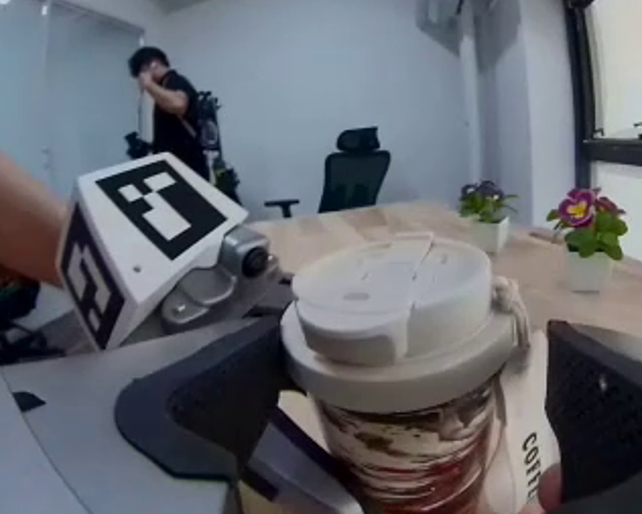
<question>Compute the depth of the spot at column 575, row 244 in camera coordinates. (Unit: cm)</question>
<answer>Approximately 33.4 centimeters.</answer>
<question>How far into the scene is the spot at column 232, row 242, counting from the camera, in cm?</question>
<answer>Approximately 17.0 centimeters.</answer>
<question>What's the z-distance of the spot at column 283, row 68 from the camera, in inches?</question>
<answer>Approximately 97.9 inches.</answer>
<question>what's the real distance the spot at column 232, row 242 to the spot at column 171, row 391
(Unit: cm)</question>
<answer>Approximately 12.6 centimeters.</answer>
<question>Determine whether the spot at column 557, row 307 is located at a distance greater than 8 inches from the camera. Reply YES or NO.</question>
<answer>YES.</answer>
